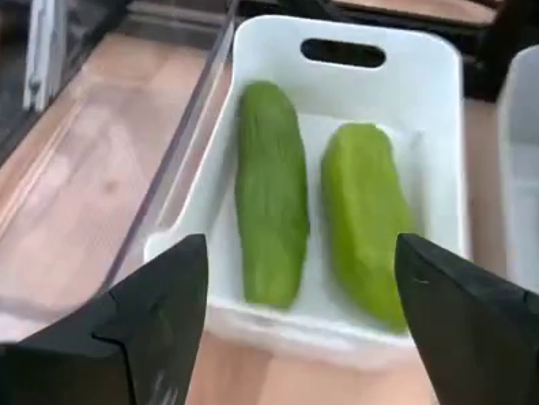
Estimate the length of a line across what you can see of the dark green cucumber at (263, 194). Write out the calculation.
True size ≈ 4.3 cm
Edges: (235, 197), (306, 192)
Apparent size = sqrt((306 - 235)^2 + (197 - 192)^2) = 71 px
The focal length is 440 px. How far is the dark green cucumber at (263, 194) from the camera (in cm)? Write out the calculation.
Distance = focal length * true size / apparent size = 440 * 4.3 / 71 = 26.6 cm
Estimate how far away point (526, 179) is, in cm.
29.5
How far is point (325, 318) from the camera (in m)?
0.25
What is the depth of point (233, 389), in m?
0.23
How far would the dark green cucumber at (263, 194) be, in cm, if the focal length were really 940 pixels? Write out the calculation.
Distance = focal length * true size / apparent size = 940 * 4.3 / 71 = 56.9 cm
